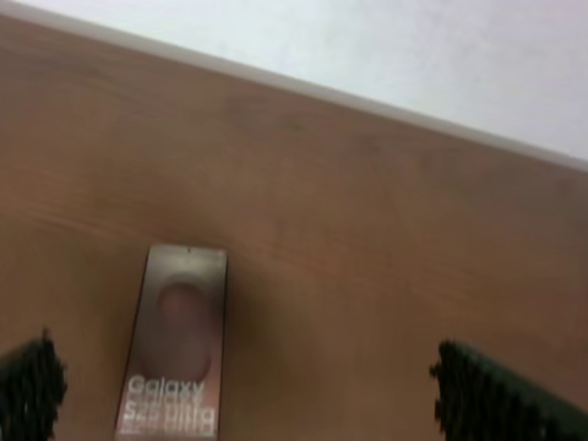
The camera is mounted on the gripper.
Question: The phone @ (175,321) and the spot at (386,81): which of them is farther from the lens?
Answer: The spot at (386,81), I'd say.

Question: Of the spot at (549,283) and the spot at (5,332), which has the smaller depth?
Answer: That would be the spot at (5,332).

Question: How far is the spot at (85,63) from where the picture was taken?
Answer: Close to 49.7cm.

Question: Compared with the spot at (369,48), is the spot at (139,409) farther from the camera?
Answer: No

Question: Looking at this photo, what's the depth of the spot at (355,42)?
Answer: About 55.5cm from the camera.

